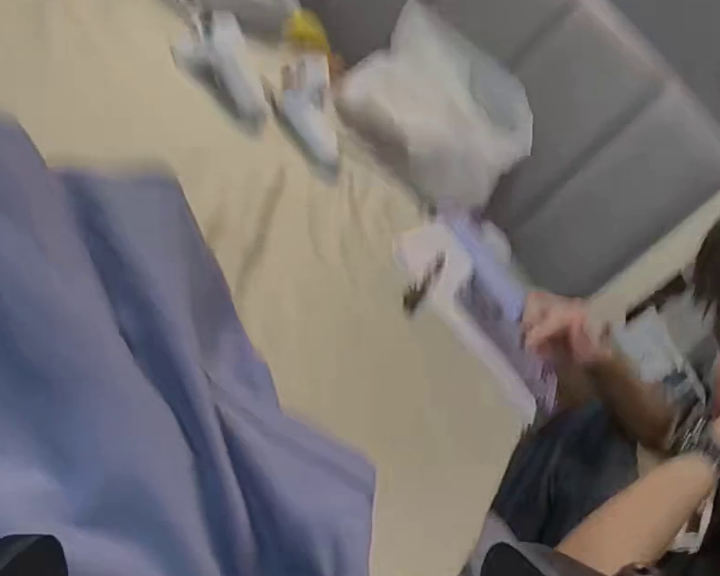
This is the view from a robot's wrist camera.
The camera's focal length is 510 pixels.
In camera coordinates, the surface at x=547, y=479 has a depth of 26 inches.
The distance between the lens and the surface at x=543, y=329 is 22 inches.
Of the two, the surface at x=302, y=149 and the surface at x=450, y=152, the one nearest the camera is the surface at x=302, y=149.
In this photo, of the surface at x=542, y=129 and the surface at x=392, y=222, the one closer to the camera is the surface at x=392, y=222.
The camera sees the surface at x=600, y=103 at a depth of 25 inches.
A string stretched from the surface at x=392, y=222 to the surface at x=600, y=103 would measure 15 inches.
